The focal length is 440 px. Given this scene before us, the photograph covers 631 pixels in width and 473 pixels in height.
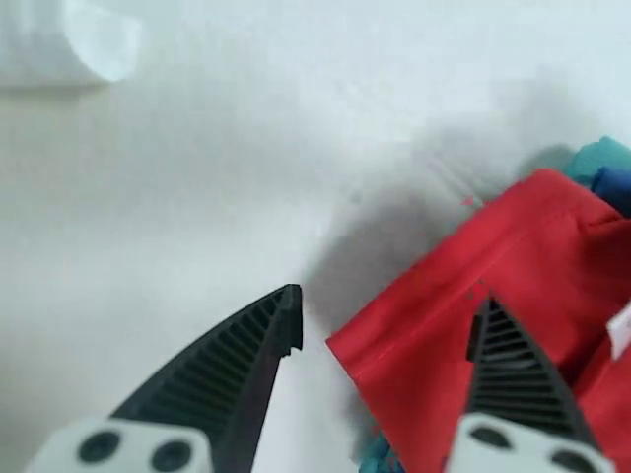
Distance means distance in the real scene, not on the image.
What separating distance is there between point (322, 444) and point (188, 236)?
0.096 metres

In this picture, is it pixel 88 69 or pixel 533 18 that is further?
pixel 533 18

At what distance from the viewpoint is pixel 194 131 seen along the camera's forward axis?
15.6cm

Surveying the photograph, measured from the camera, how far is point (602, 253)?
5.56 inches

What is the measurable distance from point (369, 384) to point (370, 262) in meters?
0.048

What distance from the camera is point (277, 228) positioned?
0.165 meters

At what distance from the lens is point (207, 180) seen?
158 mm

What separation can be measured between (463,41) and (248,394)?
0.533ft

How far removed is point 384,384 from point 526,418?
0.070 m

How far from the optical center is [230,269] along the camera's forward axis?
162 mm

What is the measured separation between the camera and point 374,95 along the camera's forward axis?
6.82 inches

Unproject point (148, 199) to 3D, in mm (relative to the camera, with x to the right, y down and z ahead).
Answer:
(-60, -13, 153)

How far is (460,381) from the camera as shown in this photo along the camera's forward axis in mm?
136

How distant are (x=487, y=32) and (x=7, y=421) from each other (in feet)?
0.756

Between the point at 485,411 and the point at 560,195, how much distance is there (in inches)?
3.61

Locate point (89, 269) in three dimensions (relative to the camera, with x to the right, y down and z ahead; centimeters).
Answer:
(-7.9, 1.1, 15.0)

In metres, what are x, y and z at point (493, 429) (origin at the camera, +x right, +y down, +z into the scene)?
(0.029, 0.033, 0.076)

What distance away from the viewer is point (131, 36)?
0.491ft

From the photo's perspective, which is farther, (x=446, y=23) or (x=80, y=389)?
(x=446, y=23)

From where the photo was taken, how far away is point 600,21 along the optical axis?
204 millimetres
